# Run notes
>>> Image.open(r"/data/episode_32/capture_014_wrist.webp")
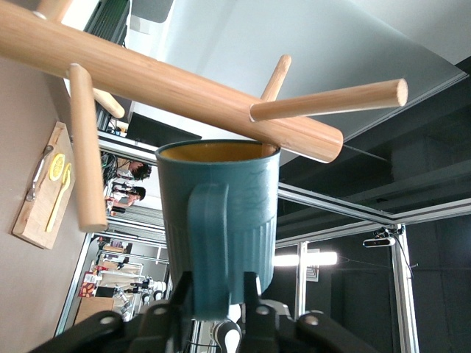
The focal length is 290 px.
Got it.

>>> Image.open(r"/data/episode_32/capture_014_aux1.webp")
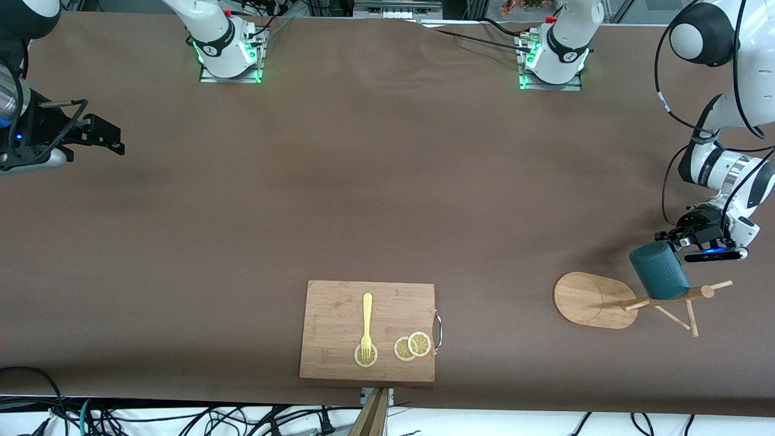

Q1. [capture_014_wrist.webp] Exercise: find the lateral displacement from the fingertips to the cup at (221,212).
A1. About 0.3 cm to the right.

